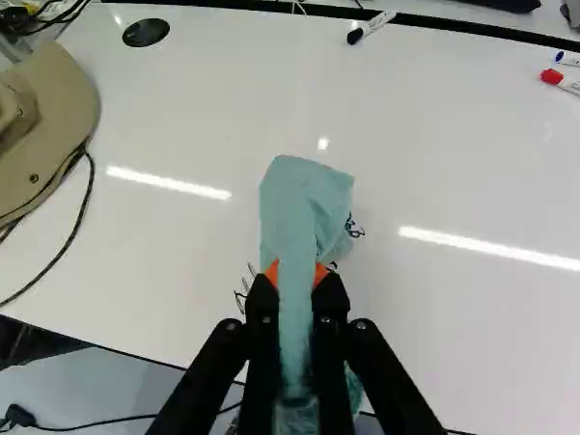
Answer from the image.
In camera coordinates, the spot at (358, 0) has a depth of 0.452 metres.
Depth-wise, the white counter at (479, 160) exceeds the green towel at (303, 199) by 0.158 metres.
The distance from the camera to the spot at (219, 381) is 0.103 metres.
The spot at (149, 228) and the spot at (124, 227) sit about 0.032 metres from each other.
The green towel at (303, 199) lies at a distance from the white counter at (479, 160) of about 0.299 metres.
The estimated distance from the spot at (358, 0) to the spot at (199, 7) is 0.311 metres.
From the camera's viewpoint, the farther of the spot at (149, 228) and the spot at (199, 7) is the spot at (199, 7).
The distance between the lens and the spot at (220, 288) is 0.252 metres.
